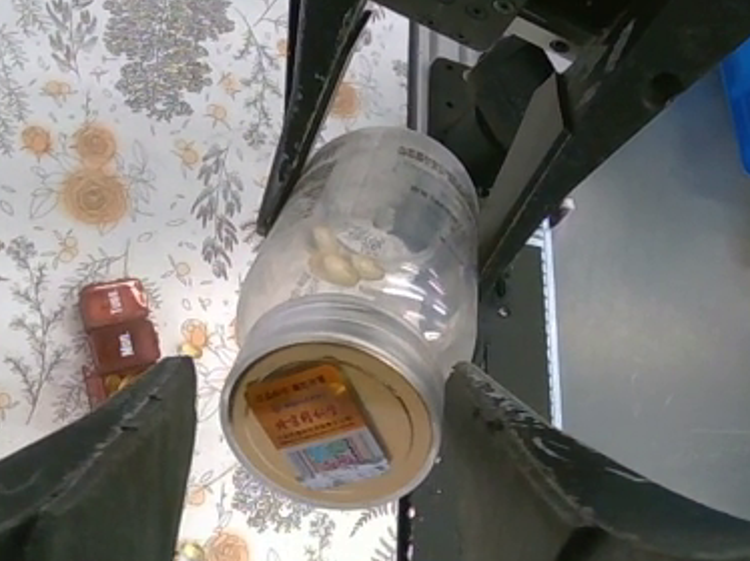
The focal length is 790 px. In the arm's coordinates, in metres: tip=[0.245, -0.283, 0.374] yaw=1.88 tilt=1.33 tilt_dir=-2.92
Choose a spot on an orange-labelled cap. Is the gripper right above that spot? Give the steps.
Orange-labelled cap: at (327, 415)
Where the gripper would land: (315, 378)
Error right in the picture: about -0.002 m
Error up in the picture: about -0.011 m
Picture right, in the arm's axes = (cos(yaw), sin(yaw)) = (cos(1.88), sin(1.88)) = (-0.304, 0.953)
Picture up, in the arm's axes = (-sin(yaw), cos(yaw)) = (-0.953, -0.304)
Move = error right * picture right + error up * picture up = -0.002 * (-0.304, 0.953) + (-0.011) * (-0.953, -0.304) = (0.011, 0.001) m
New position = tip + move = (0.245, -0.283) + (0.011, 0.001) = (0.256, -0.282) m
Distance to move = sqrt(0.011^2 + 0.001^2) = 0.011 m
Lined up (within 0.02 m)? 0.011 < 0.02, so yes
